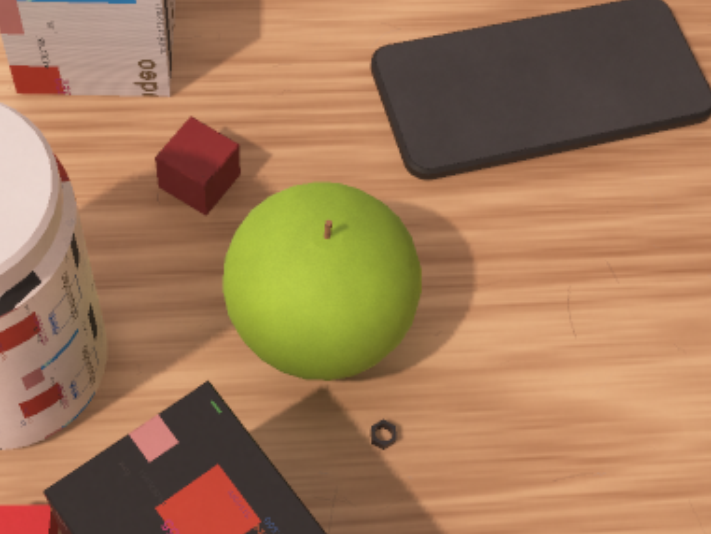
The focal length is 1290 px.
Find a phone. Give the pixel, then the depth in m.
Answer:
(540, 86), 0.588 m

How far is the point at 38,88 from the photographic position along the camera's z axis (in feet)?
1.876

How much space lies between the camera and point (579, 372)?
20.95 inches

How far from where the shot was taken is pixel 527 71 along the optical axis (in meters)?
0.592

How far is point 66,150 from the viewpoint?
56.4 centimetres

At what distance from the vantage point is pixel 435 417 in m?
0.518

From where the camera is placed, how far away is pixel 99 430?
0.505m
